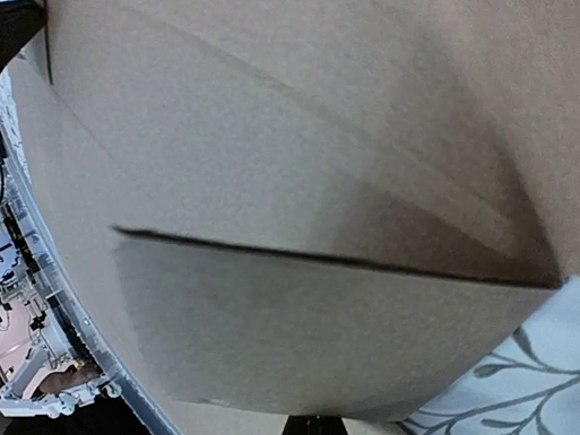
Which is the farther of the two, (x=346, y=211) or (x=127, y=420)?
(x=127, y=420)

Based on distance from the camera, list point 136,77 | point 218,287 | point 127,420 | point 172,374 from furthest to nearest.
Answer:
point 127,420 → point 136,77 → point 172,374 → point 218,287

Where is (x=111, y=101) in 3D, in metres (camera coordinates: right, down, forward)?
(-0.061, -0.039, 0.117)

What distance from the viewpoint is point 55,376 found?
3.129 feet

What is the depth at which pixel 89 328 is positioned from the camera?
0.492 meters

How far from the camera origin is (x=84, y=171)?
0.563 feet

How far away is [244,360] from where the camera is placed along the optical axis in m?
0.065

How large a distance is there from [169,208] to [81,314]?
443 mm

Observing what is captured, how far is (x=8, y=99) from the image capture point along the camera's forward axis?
11.49 inches

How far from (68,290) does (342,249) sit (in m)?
0.511

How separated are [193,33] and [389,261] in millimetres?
62

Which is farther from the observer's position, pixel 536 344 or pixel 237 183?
pixel 237 183

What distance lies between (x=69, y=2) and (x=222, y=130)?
99mm

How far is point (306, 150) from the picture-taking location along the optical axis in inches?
2.68

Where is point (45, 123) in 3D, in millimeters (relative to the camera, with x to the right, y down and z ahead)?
(-151, -57, 201)

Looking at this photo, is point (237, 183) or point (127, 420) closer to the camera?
point (237, 183)

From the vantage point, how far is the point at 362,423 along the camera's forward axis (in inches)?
3.79

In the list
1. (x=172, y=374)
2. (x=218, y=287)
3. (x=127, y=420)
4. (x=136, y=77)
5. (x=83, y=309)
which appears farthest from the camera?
(x=127, y=420)

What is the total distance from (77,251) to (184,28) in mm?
256

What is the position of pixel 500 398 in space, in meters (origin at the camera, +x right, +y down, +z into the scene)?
(0.040, 0.035, 0.061)

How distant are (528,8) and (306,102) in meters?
0.038

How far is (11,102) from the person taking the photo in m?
0.279

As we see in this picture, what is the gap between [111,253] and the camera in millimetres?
195
